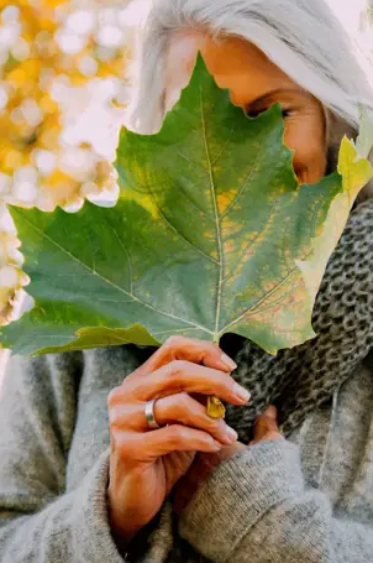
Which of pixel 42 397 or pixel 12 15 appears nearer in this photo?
pixel 42 397

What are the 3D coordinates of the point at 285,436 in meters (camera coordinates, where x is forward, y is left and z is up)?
(1.51, -0.16, -0.25)

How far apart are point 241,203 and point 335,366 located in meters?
0.46

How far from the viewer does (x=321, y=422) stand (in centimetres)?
151

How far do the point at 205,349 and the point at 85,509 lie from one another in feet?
1.16

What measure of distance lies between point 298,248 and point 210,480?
40 centimetres

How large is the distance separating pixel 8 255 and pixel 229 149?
4949 mm

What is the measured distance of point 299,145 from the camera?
1515 mm

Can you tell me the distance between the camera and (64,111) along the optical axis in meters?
5.26

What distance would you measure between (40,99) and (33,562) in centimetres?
402

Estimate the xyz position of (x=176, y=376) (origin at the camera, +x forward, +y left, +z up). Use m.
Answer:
(1.09, 0.01, -0.11)

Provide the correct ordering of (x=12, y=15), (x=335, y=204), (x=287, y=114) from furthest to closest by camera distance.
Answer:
(x=12, y=15), (x=287, y=114), (x=335, y=204)

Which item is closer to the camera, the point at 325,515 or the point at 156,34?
the point at 325,515

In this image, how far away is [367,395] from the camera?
1523 millimetres

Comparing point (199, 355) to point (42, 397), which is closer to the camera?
point (199, 355)

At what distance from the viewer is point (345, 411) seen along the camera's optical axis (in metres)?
1.50

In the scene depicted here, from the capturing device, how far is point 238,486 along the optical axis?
4.19ft

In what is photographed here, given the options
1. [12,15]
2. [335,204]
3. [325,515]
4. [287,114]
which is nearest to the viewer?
[335,204]

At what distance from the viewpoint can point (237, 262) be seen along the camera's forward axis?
112 centimetres

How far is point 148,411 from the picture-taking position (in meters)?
1.14

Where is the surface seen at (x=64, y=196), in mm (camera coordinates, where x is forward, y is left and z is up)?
(5813, 751, 527)

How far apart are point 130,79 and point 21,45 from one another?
3.22m

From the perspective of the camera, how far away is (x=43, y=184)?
5.63 m
